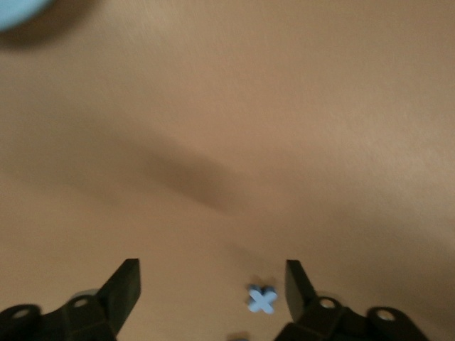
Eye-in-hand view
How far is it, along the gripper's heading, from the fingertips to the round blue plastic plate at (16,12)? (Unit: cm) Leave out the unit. 2.8
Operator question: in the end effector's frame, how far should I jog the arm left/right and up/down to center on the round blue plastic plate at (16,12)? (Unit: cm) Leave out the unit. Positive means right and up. [-12.8, 16.5]
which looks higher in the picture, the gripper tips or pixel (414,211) pixel (414,211)
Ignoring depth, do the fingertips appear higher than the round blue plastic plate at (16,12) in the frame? no
